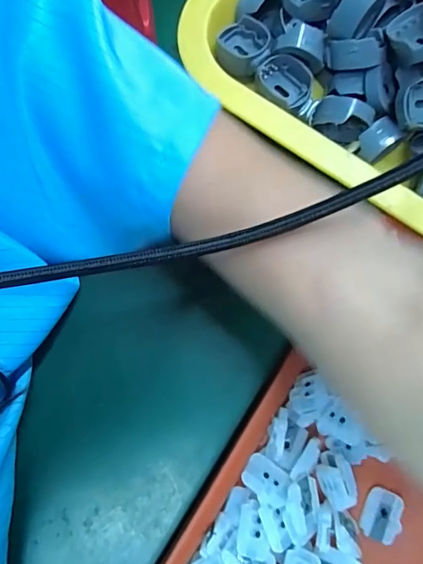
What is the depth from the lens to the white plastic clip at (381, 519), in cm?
20.5
